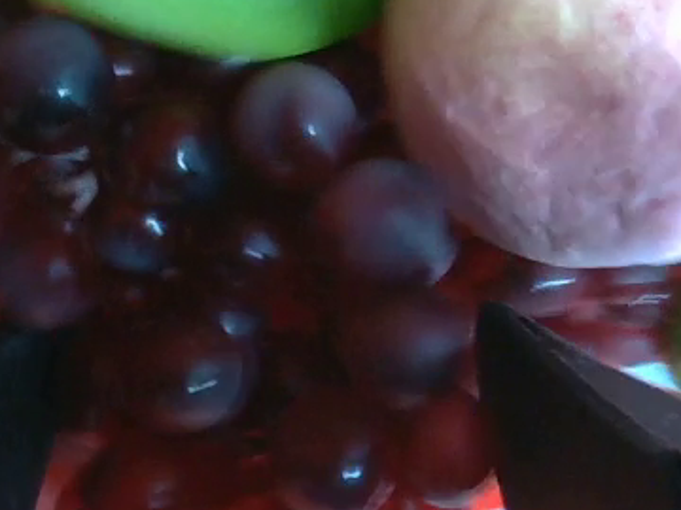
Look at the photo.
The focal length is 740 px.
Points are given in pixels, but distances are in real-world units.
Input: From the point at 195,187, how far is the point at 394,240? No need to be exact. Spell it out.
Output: thirty-two millimetres
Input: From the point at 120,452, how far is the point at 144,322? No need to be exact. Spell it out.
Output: twenty-two millimetres
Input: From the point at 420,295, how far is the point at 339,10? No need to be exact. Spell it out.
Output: forty-seven millimetres
